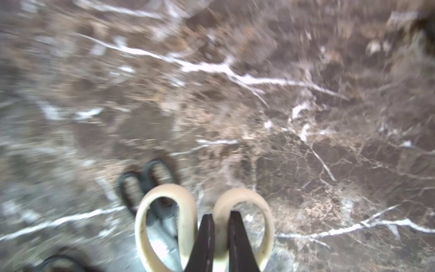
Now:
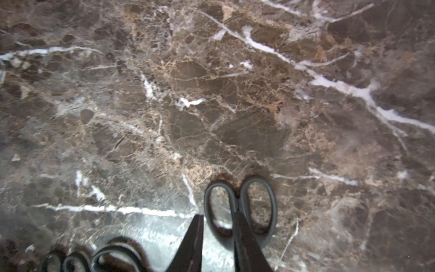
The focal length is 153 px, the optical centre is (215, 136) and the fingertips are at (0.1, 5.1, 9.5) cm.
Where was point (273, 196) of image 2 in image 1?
[173, 171]
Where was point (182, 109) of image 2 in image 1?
[83, 121]
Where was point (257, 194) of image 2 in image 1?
[162, 174]
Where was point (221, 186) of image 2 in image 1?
[131, 176]
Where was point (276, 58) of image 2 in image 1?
[150, 57]
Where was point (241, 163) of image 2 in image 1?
[143, 152]
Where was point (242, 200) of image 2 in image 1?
[148, 182]
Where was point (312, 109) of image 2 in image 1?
[188, 91]
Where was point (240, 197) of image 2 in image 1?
[145, 180]
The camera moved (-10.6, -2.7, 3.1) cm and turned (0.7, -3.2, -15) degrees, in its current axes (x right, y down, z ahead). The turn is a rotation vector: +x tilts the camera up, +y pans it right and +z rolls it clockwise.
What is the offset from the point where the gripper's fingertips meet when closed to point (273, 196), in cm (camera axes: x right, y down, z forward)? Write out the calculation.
Match in image 1: (173, 171)
Lens distortion: small
Without the rotation = (173, 171) rotated by (-0.7, 3.2, 15) degrees = (174, 162)
Parallax in x = 174 - 273 = -99 px
Pixels from centre = 174 - 215 = -41 px
Depth = (focal length · move right - pixels from centre · move ahead) / parallax = (153 · (-10.6) - (-41) · 3.1) / (-99) = (-1621.8 - (-127.1)) / (-99) = -1494.7 / (-99) = 15.1 cm
Right of the camera ≈ 5.7 cm
Down from the camera ≈ 5.5 cm
Offset = (right, down, depth) - fingertips = (5.7, 5.5, 15.1) - (0.1, 5.1, 9.5) = (5.6, 0.4, 5.6) cm
If I closed now, would that point be between the fingertips? no
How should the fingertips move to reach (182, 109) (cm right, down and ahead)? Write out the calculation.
Match in image 1: (83, 121)
Lens distortion: small
Without the rotation = (83, 121) rotated by (-0.7, 3.2, 15) degrees = (105, 92)
Parallax in x = 105 - 182 = -77 px
Pixels from centre = 105 - 215 = -110 px
Depth = (focal length · move right - pixels from centre · move ahead) / parallax = (153 · (-10.6) - (-110) · 3.1) / (-77) = (-1621.8 - (-341)) / (-77) = -1280.8 / (-77) = 16.6 cm
Right of the camera ≈ -3.5 cm
Down from the camera ≈ -2.7 cm
Offset = (right, down, depth) - fingertips = (-3.5, -2.7, 16.6) - (0.1, 5.1, 9.5) = (-3.6, -7.8, 7.1) cm
If I closed now, would that point be between the fingertips? no
